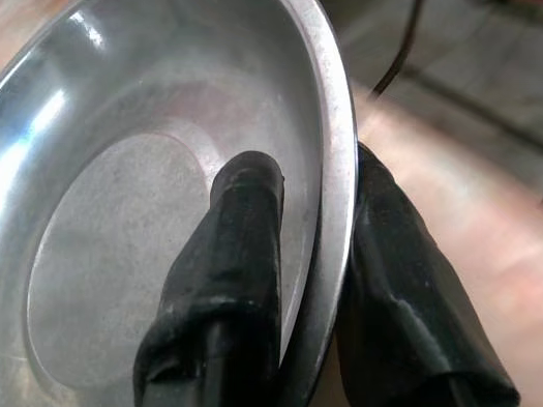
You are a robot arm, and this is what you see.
Prompt: Does the spot at pixel (102,118) lie beyond 30 cm of the camera? True or false?
Response: false

Prompt: Figure out whether the spot at pixel (67,23) or the spot at pixel (475,268) is nearer the camera. Reply in plain English.
Response: The closer one is the spot at pixel (475,268).

Prompt: depth of the spot at pixel (270,106)
Reply in plain English.
Response: The spot at pixel (270,106) sits about 12.3 cm away.

Prompt: distance from camera to the spot at pixel (159,20)? Reply in plain English.
Response: It's 15.7 cm away.

Prompt: what is distance of the spot at pixel (55,224) to the camera
Reply in plain English.
Response: Maybe 17.5 cm.

Prompt: Determine whether the spot at pixel (327,203) is positioned at a distance of less than 10 cm from the camera. True or false?
Response: true

